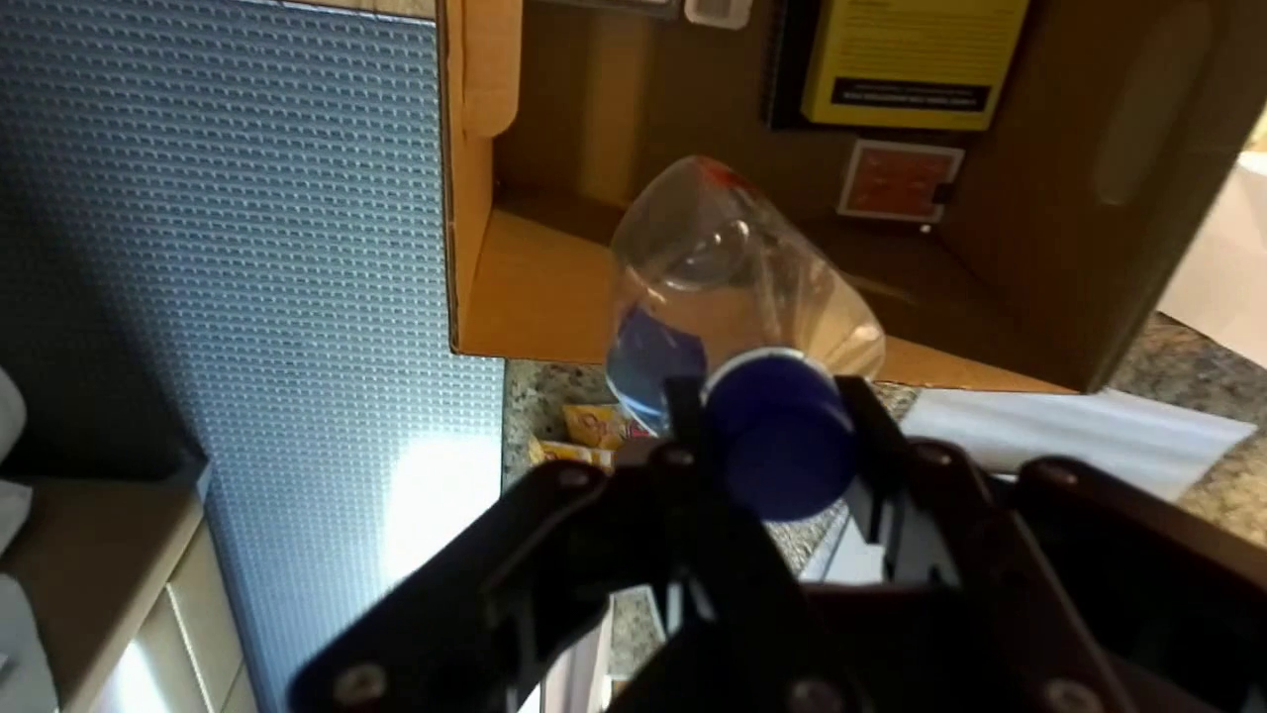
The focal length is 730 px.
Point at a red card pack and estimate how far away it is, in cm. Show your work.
Pixel: (899, 180)
Endpoints: (844, 176), (942, 186)
Size in pixels = √((942 - 844)² + (186 - 176)²) = 99 px
Actual size ≈ 8.4 cm
Distance = focal length · actual size / size in pixels = 730 · 8.4 / 99 = 61.9 cm
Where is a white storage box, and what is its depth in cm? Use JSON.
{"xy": [1227, 271], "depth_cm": 60.9}
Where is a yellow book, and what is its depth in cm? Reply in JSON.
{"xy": [916, 58], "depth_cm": 52.9}
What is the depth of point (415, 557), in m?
2.05
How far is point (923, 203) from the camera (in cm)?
61.7
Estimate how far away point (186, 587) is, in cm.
176.0
